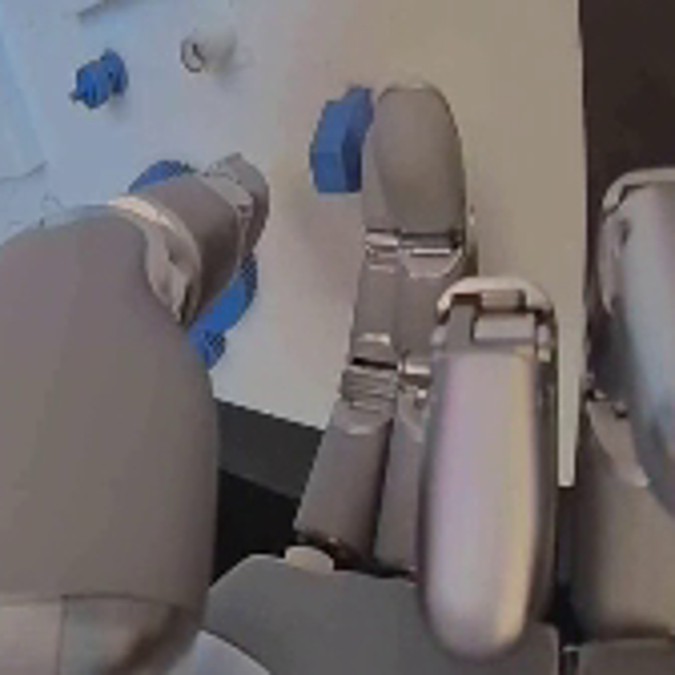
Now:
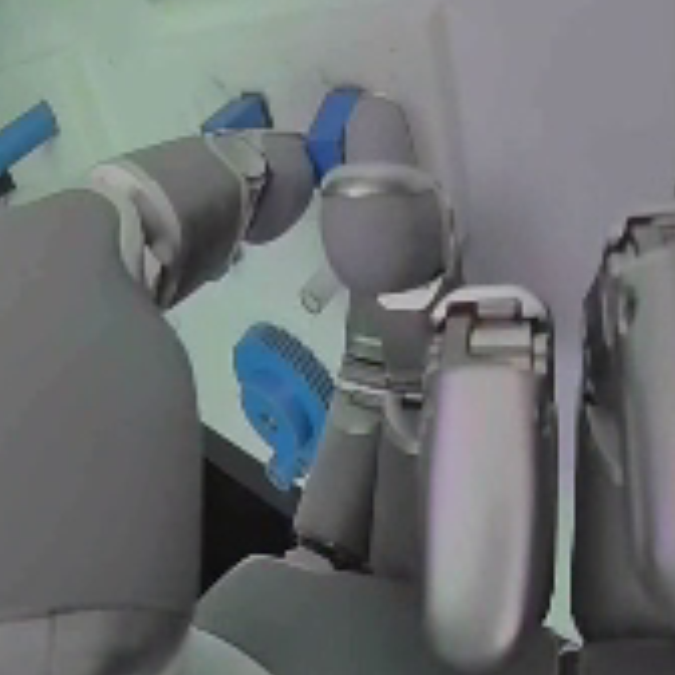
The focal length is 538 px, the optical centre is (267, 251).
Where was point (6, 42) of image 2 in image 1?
out of view
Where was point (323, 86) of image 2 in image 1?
out of view
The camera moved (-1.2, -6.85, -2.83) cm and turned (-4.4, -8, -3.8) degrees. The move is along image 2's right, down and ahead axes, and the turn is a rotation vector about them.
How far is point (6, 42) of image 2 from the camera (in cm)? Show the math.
Match in image 1: out of view, so can't triangulate
Estimated depth: about 29.0 cm
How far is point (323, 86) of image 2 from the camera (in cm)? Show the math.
Match in image 1: out of view, so can't triangulate
Estimated depth: about 13.8 cm
